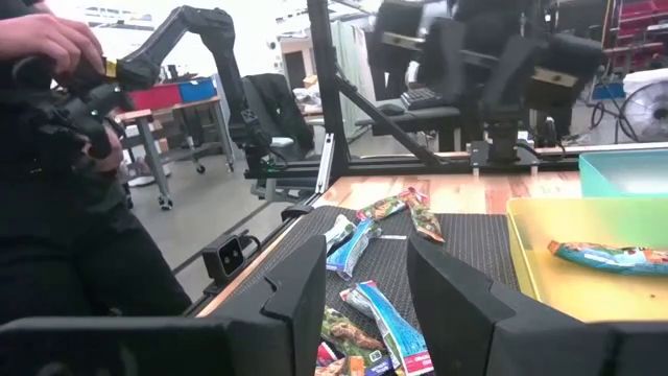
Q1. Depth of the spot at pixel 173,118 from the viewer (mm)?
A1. 3726 mm.

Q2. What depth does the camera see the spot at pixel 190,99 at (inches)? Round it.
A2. 135 in.

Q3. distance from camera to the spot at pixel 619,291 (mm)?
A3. 333 mm.

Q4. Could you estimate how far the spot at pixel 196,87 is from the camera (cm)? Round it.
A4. 346 cm.

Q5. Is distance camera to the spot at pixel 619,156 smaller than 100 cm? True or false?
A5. True.

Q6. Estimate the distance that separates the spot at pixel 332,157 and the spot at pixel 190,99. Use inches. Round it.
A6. 123 in.

